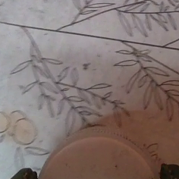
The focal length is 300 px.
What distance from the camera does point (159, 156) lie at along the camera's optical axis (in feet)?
0.34

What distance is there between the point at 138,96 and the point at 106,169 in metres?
0.03

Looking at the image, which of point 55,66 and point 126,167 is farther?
point 55,66

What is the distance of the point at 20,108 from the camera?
4.33 inches

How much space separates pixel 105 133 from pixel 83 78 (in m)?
0.03

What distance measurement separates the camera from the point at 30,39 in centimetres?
11.2

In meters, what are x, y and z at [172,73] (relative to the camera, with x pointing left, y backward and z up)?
(-0.030, -0.106, 0.006)

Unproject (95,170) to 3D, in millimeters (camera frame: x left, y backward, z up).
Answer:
(-2, -88, -24)

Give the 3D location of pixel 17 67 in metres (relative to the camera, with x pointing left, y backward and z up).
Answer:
(0.027, -0.111, 0.008)

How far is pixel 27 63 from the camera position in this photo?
0.11 metres

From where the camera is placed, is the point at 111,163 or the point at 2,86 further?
the point at 2,86

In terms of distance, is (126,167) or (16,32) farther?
(16,32)

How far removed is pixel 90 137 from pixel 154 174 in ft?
0.07

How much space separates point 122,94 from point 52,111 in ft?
0.09

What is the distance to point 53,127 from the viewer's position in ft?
0.35

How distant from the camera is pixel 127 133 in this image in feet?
0.35

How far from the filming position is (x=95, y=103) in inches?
4.23

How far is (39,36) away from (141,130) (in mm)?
51

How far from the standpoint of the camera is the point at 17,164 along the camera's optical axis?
0.11 m

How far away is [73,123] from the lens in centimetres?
10.8

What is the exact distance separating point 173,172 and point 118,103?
1.26 inches
